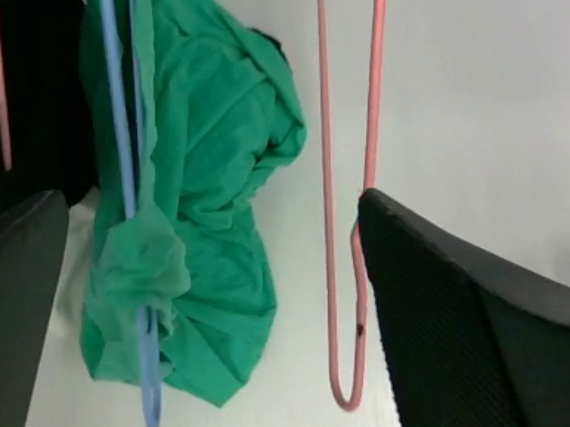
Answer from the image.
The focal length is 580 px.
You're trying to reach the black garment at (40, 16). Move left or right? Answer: Left.
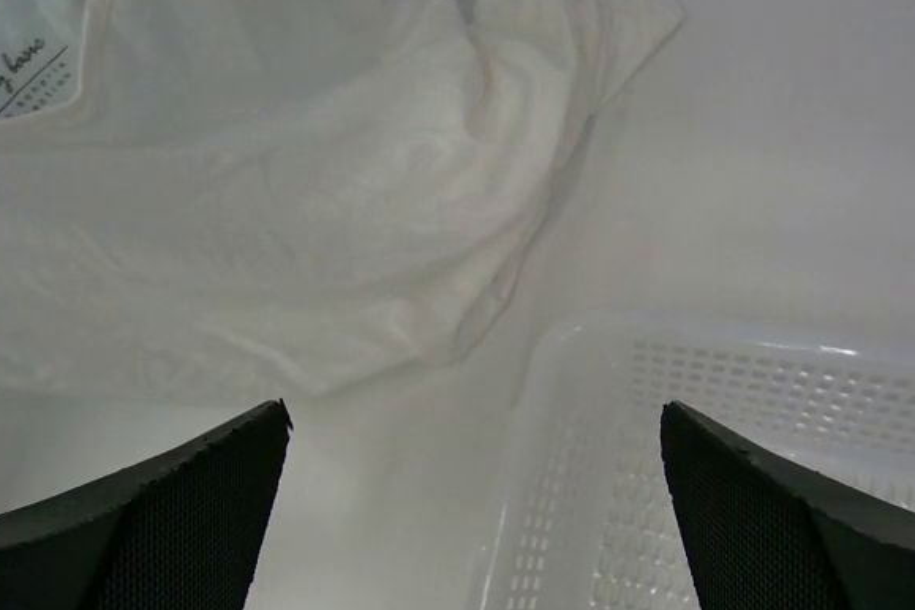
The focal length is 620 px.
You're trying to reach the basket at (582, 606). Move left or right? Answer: Right.
